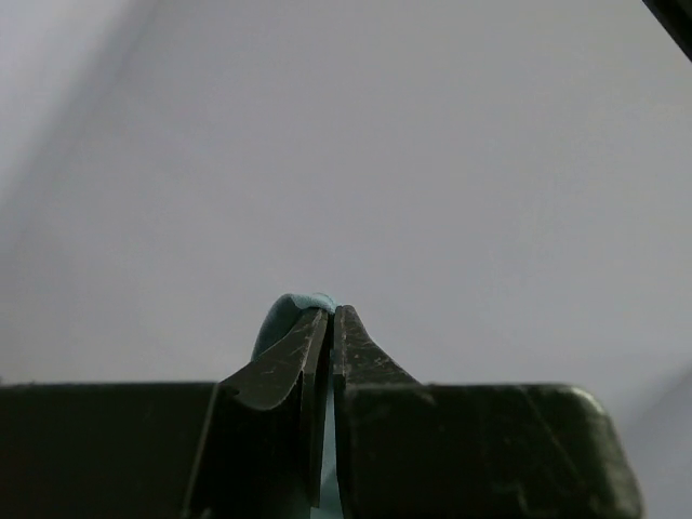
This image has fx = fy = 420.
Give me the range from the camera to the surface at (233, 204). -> 66.5 cm
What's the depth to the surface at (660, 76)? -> 61.2 cm
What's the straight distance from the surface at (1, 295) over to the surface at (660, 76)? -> 109.2 cm
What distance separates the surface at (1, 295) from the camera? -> 70.2 cm
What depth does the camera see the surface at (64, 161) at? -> 63.7 cm
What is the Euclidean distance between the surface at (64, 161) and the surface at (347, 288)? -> 47.9 cm
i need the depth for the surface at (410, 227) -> 68.1 cm
